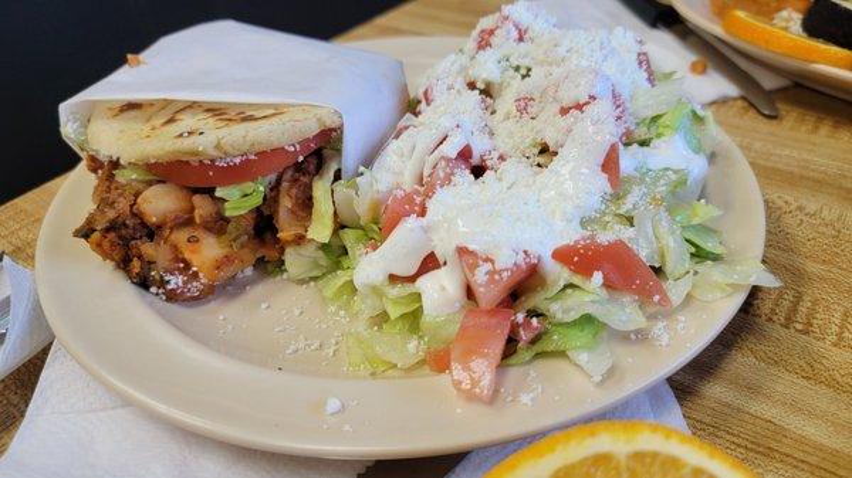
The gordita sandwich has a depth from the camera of 17.8 inches.
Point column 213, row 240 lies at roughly 17.6 inches from the camera.
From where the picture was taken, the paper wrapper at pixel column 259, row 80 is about 18.4 inches away.
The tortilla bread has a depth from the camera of 17.4 inches.
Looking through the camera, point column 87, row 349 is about 15.4 inches away.
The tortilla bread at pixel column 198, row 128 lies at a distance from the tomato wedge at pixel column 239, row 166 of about 0.8 inches.
